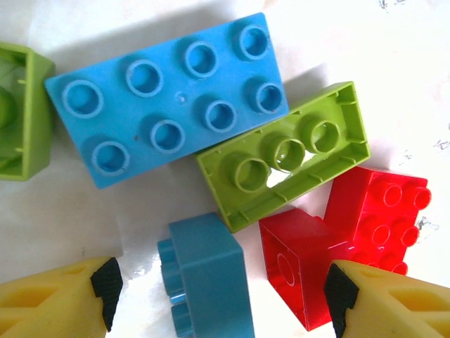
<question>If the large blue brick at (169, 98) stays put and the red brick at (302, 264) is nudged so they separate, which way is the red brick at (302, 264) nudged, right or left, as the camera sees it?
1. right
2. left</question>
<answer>1</answer>
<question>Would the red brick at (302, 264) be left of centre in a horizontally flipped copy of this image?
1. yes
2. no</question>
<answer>1</answer>
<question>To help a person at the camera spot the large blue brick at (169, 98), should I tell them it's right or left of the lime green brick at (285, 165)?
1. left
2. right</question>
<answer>1</answer>
